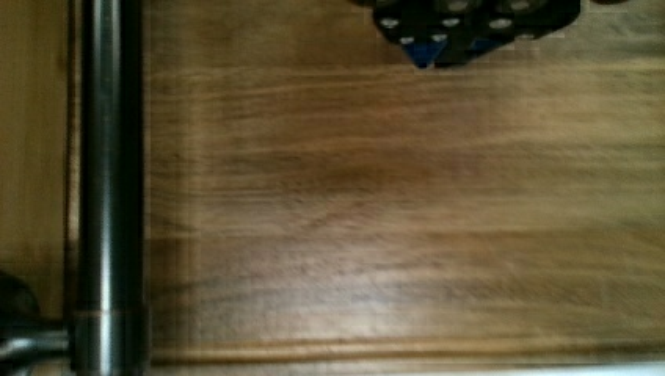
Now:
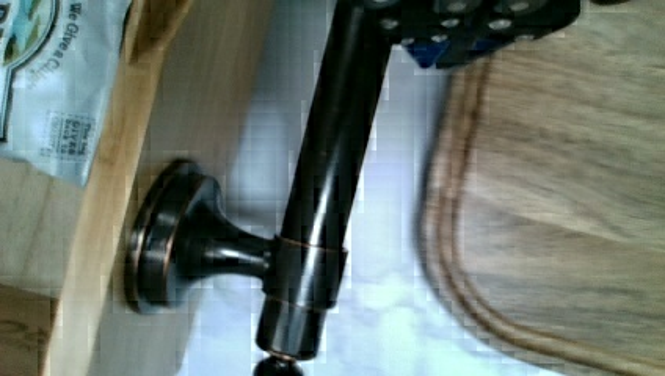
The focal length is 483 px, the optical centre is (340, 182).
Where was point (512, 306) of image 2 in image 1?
hidden
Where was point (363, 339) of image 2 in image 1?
out of view
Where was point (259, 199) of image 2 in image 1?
out of view
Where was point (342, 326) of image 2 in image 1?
out of view
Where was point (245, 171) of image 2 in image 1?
out of view
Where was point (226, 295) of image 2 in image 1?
out of view
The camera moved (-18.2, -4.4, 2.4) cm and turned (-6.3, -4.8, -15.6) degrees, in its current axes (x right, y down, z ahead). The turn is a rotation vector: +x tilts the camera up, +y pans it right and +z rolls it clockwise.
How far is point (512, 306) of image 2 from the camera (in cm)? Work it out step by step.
Match in image 1: hidden, so can't triangulate
Depth ≈ 22.3 cm
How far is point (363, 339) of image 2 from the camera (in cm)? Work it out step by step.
Match in image 1: out of view, so can't triangulate
Depth ≈ 24.0 cm
